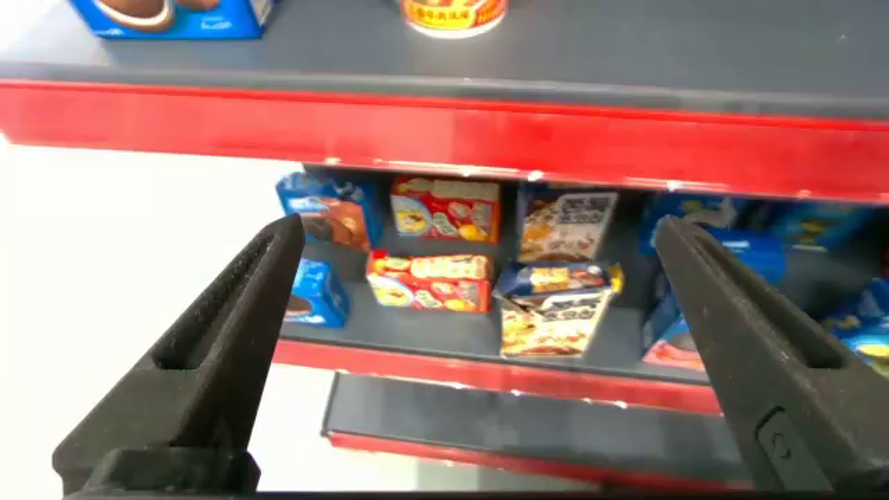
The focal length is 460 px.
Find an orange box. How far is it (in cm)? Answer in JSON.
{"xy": [442, 282], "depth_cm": 53.4}
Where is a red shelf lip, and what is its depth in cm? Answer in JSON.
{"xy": [502, 377], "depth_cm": 56.7}
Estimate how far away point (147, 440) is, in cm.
6.5
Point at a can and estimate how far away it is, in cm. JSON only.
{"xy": [452, 20], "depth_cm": 24.6}
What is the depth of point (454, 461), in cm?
86.5
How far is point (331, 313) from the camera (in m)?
0.555
